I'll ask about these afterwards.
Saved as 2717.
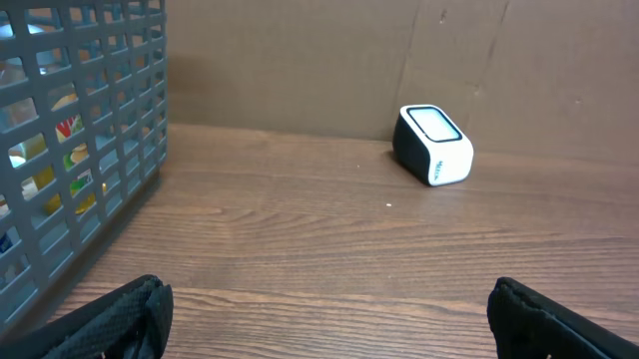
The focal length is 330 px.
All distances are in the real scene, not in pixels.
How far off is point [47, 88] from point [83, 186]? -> 83 millimeters
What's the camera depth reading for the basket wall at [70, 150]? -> 227 millimeters
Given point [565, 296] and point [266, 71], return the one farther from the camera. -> point [266, 71]
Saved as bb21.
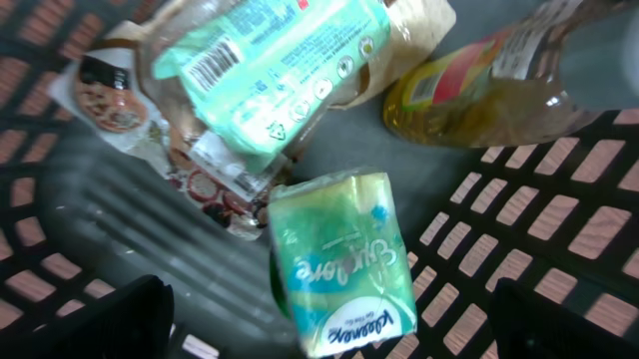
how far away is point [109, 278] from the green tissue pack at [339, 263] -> 175 millimeters
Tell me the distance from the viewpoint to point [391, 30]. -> 215 millimeters
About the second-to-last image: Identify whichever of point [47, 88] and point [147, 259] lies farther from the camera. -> point [147, 259]
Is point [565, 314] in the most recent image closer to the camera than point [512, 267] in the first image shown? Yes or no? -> yes
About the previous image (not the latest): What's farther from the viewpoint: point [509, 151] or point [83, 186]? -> point [509, 151]
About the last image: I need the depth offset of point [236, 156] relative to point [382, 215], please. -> 61 millimeters
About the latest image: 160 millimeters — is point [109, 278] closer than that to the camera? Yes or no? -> no
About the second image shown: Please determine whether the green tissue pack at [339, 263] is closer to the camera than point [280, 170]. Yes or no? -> yes
